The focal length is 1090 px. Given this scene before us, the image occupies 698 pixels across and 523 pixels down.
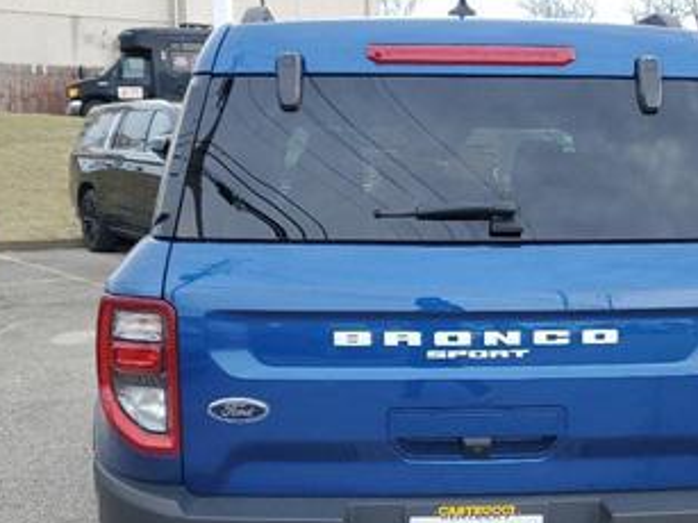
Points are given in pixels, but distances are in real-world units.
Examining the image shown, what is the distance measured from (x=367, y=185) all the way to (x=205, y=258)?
0.44 meters

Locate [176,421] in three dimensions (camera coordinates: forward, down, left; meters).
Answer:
(2.65, 0.39, 0.41)

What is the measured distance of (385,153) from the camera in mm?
2792

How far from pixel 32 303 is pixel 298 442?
8.10 m

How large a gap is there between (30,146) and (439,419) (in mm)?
21092

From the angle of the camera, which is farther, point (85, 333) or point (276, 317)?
point (85, 333)

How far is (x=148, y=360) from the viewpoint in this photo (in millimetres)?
2669

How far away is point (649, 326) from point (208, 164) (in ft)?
3.87

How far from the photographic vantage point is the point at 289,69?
2.86m

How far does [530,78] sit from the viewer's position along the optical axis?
2.86 metres

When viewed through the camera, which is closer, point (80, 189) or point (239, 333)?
point (239, 333)

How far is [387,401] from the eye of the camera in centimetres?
257

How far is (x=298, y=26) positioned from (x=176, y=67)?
25474 mm

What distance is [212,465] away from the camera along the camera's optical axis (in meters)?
2.64

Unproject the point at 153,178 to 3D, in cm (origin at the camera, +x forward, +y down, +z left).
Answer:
(1162, -85, 202)

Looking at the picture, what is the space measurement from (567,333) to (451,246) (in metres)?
0.36

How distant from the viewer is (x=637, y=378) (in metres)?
2.58

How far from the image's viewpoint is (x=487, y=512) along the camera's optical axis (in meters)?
2.60

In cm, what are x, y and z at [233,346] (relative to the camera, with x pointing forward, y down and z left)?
(260, 20, 27)

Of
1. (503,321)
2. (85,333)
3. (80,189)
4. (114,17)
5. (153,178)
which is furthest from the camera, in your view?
(114,17)

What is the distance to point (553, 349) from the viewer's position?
2574 millimetres

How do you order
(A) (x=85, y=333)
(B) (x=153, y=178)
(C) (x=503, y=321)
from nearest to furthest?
(C) (x=503, y=321) → (A) (x=85, y=333) → (B) (x=153, y=178)

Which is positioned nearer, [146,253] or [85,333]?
[146,253]
